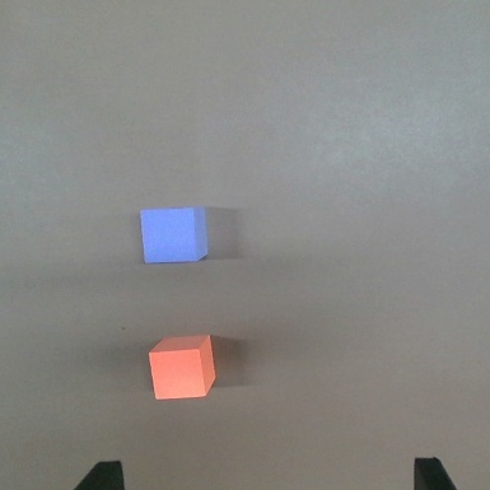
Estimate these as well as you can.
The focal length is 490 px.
The estimated distance from the blue block at (173, 232) to the orange block at (181, 362) is 15.5 cm.
From the image, the width of the blue block at (173, 232) is estimated at 7.4 cm.
A gripper closing on the orange block at (181, 362) needs an opening of about 7.3 cm.
